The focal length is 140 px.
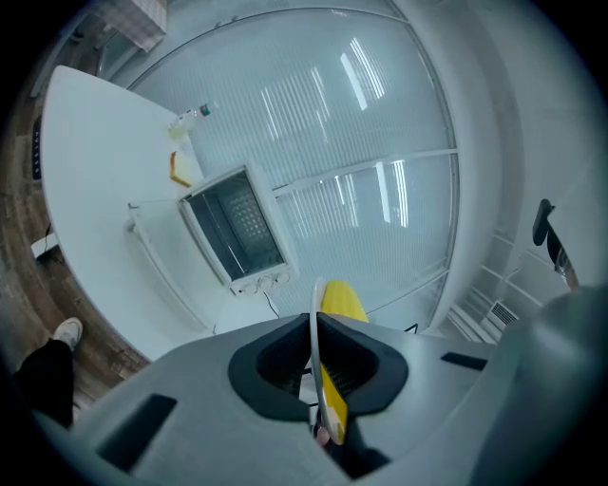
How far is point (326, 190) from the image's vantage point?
26.54 inches

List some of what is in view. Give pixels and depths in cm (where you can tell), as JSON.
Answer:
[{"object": "microwave", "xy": [234, 228], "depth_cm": 62.2}, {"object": "food", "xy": [341, 302]}]

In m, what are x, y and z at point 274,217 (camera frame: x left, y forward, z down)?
(0.099, 0.417, -0.075)

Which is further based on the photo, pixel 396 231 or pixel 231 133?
pixel 396 231

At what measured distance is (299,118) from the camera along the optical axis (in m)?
0.519

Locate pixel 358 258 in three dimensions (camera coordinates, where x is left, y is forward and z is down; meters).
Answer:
(-0.316, 0.850, 0.097)

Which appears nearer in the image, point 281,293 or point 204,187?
point 204,187

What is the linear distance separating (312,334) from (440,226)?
128.7 cm

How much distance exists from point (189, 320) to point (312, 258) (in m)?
0.637

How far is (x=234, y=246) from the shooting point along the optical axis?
0.575 metres

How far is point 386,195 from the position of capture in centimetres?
72.0

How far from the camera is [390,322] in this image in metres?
1.198

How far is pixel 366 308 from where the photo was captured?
1043 mm

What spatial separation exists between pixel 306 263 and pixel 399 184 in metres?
0.706

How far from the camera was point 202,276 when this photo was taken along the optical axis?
380 millimetres

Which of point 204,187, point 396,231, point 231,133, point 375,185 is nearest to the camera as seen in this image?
point 204,187

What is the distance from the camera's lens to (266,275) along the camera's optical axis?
473 millimetres

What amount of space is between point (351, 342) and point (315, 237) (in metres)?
0.703
